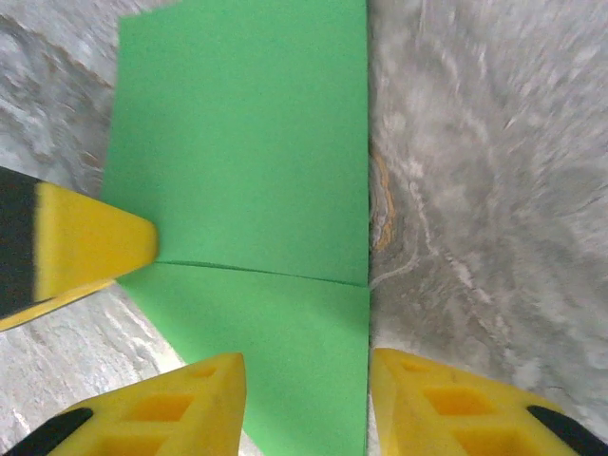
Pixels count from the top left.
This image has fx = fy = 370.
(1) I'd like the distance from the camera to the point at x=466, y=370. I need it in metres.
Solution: 0.108m
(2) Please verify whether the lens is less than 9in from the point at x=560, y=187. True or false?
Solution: true
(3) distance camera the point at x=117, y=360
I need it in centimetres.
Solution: 17.7cm
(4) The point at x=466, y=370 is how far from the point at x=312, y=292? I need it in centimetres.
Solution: 5.3cm
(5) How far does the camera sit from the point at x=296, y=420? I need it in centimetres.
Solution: 13.1cm
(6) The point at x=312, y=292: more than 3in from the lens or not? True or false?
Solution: true
